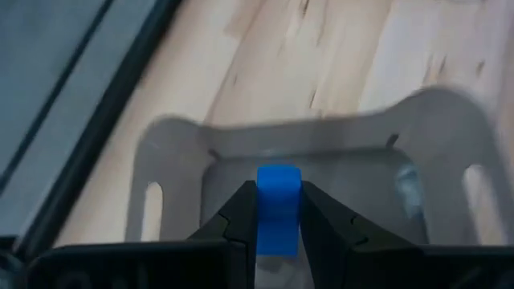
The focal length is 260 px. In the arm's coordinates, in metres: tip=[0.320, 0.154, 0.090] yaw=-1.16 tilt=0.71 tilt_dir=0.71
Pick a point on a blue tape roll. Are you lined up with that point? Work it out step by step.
Blue tape roll: pixel (279, 177)
Where the gripper would land if lowered straight down: (282, 192)
Gap right in the image ≈ 0.001 m
Gap up in the image ≈ 0.004 m
Image right, in the arm's axes = (cos(yaw), sin(yaw)) = (cos(-1.16), sin(-1.16)) = (0.399, -0.917)
Image up, in the arm's axes = (-sin(yaw), cos(yaw)) = (0.917, 0.399)
Move = gap right × image right + gap up × image up = 0.001 × (0.399, -0.917) + 0.004 × (0.917, 0.399) = (0.004, 0.001) m
Target = tip + move = (0.320, 0.154) + (0.004, 0.001) = (0.324, 0.155) m
Distance to move = √(0.004² + 0.001²) = 0.004 m
Lined up (within 0.02 m)? 0.004 < 0.02, so yes
